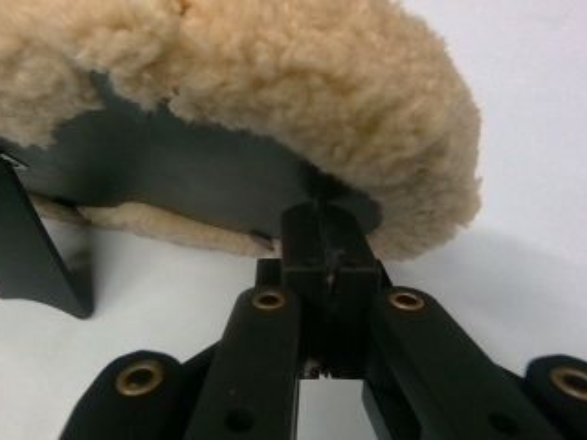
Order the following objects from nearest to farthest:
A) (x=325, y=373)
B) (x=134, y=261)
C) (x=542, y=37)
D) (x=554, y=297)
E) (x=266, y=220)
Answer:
(x=325, y=373), (x=266, y=220), (x=554, y=297), (x=134, y=261), (x=542, y=37)

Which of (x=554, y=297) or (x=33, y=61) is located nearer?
(x=33, y=61)

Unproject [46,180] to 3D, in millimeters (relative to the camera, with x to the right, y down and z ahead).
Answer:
(-93, -15, 145)

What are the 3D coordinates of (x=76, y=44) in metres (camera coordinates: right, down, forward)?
(-0.033, -0.027, 0.059)

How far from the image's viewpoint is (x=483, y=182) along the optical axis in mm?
186

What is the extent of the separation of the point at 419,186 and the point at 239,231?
10.1 cm

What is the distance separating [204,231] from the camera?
169mm

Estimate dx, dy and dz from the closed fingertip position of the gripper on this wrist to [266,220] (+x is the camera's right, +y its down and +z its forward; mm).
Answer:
(-12, -6, 18)

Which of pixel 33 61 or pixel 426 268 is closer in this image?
pixel 33 61

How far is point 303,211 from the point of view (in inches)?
3.70

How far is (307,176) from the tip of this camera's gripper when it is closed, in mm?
33

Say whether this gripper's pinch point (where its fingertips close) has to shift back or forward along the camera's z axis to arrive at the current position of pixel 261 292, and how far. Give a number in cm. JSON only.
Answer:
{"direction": "back", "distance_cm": 3.8}

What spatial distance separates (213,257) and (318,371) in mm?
100

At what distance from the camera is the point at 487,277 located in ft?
0.52

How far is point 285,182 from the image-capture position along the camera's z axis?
0.286 ft

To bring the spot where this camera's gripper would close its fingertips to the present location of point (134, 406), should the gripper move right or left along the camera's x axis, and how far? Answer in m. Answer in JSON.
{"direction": "left", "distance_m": 0.024}

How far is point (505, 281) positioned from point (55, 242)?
200mm

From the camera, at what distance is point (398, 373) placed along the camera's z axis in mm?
62

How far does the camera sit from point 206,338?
0.15 metres

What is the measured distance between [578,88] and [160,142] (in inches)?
9.00

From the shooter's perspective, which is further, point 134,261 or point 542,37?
point 542,37

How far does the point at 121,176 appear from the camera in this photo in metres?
0.12

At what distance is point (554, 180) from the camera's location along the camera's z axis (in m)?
0.18

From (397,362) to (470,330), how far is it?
0.328 feet

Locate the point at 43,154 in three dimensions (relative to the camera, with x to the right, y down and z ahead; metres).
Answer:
(-0.076, -0.020, 0.116)

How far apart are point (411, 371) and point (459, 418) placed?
1.1 cm

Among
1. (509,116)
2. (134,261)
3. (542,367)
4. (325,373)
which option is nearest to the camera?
(542,367)
